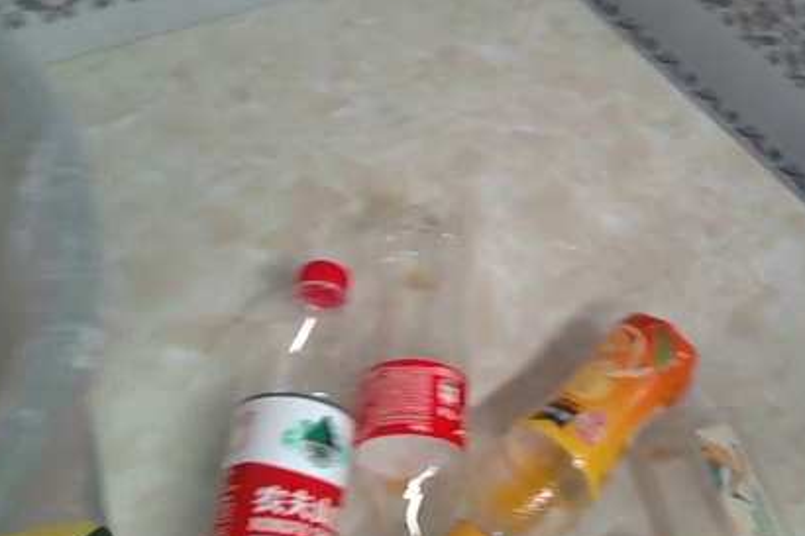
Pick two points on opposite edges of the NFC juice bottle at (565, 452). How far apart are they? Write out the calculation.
True size ≈ 5.8 cm
Endpoints: (528, 415), (601, 488)
Size in pixels = sqrt((601 - 528)^2 + (488 - 415)^2) = 103 px
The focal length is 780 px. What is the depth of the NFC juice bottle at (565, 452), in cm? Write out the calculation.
Distance = focal length * true size / size in pixels = 780 * 5.8 / 103 = 43.9 cm
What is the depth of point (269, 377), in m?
0.442
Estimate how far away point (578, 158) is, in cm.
64.6
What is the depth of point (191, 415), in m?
0.437
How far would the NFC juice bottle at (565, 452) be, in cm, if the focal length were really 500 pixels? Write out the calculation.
Distance = focal length * true size / size in pixels = 500 * 5.8 / 103 = 28.2 cm
